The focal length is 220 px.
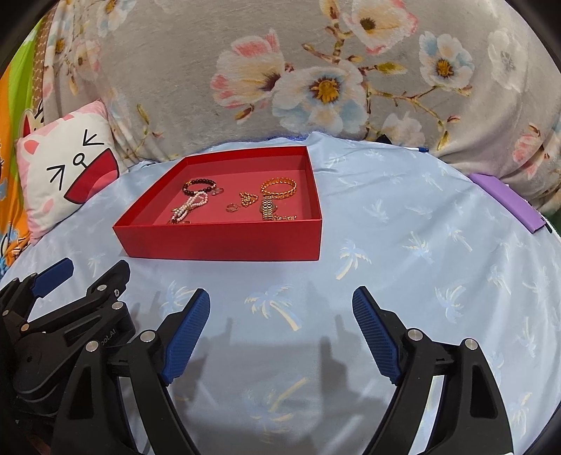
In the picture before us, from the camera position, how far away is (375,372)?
4.67 inches

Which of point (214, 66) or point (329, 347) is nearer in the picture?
point (329, 347)

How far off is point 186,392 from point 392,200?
1.125ft

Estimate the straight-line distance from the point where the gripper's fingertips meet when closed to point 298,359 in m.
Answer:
0.053

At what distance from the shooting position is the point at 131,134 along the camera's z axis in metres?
0.478

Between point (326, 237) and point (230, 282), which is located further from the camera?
point (326, 237)

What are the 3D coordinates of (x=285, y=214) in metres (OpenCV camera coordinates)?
(0.004, -0.028, 0.286)

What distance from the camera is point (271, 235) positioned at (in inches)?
7.78

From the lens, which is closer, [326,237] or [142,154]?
[326,237]

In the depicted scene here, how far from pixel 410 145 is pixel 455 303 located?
1.515ft

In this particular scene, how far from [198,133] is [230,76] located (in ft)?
0.578

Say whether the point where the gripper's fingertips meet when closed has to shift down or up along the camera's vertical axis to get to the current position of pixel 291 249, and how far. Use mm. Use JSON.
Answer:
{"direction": "up", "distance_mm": 23}

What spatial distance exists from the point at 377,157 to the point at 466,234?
22.8 centimetres

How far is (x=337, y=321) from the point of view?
158mm

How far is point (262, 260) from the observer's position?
218 millimetres

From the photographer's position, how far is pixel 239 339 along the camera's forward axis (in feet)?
0.494

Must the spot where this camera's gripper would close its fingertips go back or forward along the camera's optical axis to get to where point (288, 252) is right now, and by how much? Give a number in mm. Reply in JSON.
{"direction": "forward", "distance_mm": 81}

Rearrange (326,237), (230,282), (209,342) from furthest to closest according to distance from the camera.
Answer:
(326,237) → (230,282) → (209,342)

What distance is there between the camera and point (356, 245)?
0.230 m

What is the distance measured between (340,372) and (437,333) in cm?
8.9

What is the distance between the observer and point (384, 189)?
318mm

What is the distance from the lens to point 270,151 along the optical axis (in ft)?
1.232

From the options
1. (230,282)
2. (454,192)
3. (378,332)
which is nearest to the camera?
(378,332)

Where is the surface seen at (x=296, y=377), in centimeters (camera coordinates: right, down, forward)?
(1.0, 9.6, 12.4)

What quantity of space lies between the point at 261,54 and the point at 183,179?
31.8cm

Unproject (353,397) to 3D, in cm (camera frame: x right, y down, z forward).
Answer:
(4.7, 10.6, 10.7)

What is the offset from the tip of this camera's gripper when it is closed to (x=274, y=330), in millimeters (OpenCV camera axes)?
(-7, 37, 27)
